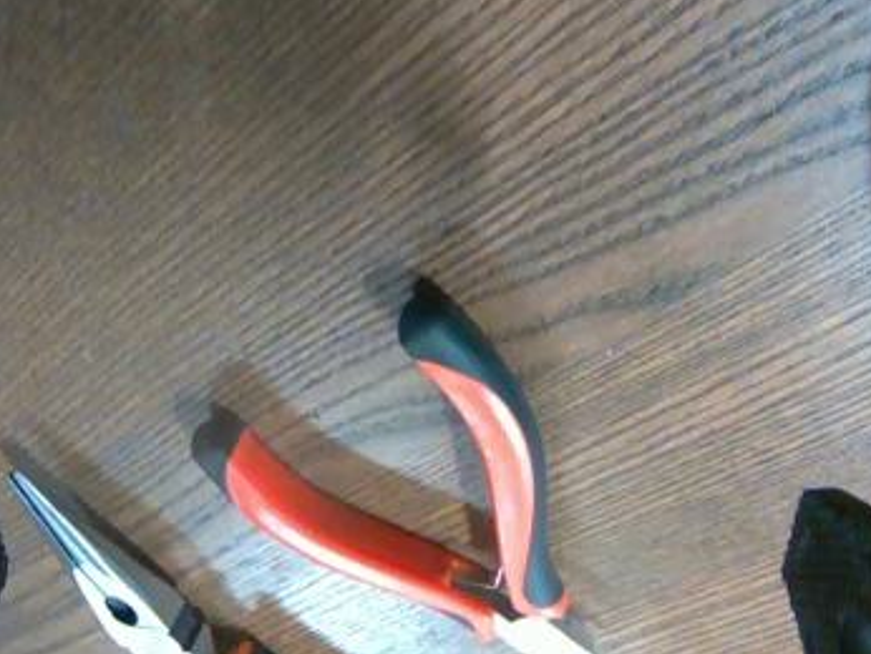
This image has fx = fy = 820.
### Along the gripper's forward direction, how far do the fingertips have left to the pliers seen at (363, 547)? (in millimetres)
67

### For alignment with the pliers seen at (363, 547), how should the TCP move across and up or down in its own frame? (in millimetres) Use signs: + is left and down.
(+7, +72)

